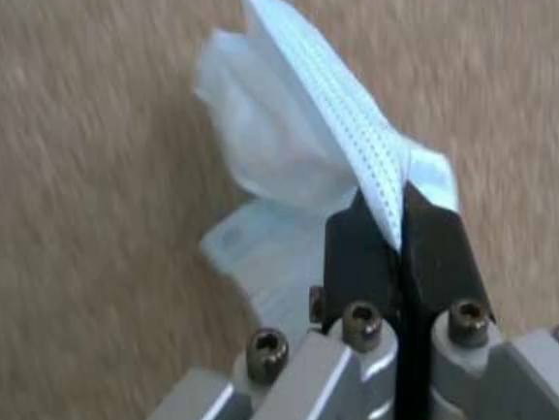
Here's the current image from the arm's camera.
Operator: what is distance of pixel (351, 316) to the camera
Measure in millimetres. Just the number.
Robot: 93
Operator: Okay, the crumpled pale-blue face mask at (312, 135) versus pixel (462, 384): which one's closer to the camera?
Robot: pixel (462, 384)
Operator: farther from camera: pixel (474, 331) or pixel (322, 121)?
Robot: pixel (322, 121)
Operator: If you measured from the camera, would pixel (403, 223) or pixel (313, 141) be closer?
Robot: pixel (403, 223)
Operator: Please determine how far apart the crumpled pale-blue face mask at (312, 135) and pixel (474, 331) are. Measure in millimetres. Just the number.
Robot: 72
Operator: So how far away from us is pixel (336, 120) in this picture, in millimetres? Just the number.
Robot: 130
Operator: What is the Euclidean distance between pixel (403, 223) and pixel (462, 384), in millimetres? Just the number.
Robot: 39
